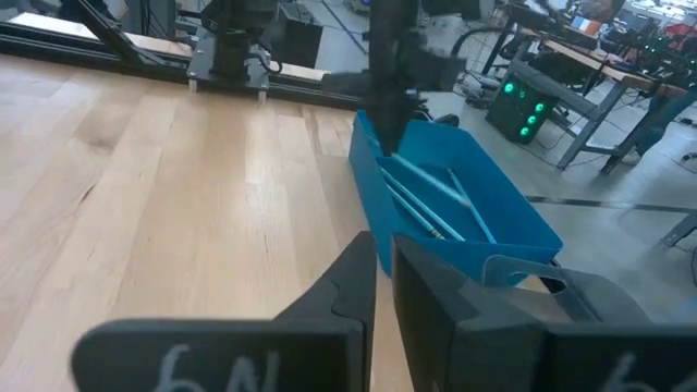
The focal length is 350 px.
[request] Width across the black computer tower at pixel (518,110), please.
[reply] 492 mm.
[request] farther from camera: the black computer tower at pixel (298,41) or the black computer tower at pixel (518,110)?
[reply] The black computer tower at pixel (518,110).
